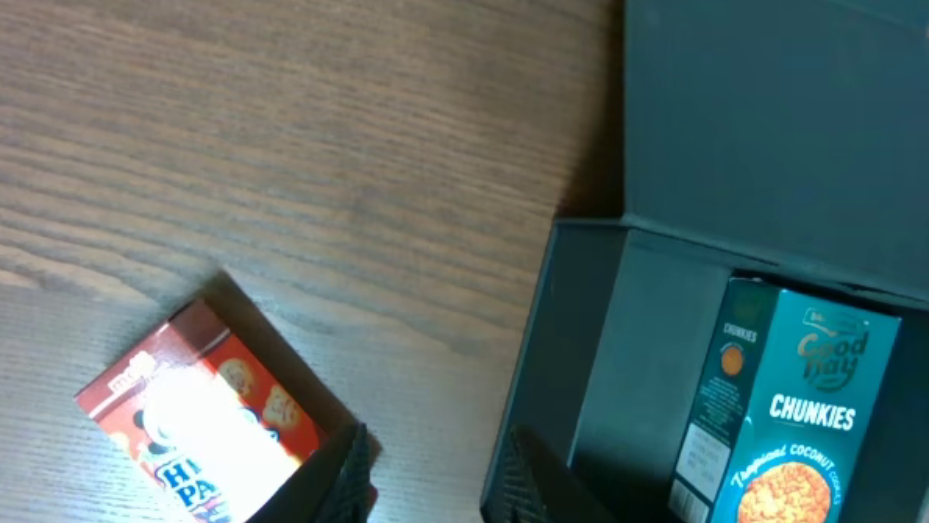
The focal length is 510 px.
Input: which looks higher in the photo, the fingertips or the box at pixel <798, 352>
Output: the box at pixel <798, 352>
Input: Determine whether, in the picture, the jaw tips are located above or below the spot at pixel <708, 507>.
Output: above
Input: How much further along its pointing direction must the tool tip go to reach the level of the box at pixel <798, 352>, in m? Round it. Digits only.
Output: 0.15
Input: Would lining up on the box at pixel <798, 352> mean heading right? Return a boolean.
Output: true
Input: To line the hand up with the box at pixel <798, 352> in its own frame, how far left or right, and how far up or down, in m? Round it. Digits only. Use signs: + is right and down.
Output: [0.20, 0.09]
